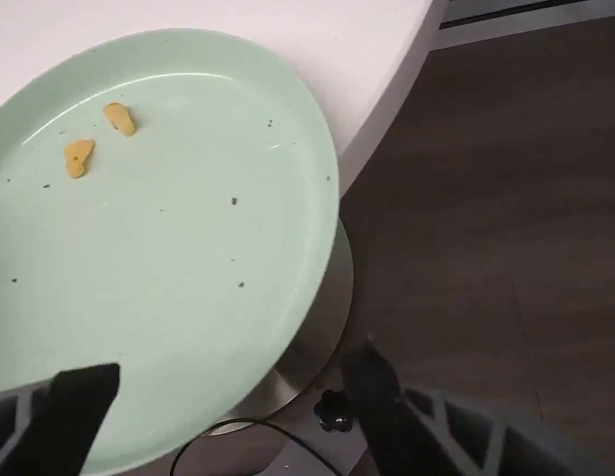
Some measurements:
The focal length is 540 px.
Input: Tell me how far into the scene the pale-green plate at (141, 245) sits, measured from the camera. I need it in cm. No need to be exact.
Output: 20 cm
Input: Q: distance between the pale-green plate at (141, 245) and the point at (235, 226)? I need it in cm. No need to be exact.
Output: 4 cm
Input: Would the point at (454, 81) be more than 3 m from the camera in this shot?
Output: no
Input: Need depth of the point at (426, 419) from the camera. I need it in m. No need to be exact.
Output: 0.09 m
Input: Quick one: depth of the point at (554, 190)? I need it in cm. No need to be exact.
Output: 96 cm
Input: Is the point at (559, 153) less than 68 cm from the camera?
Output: no
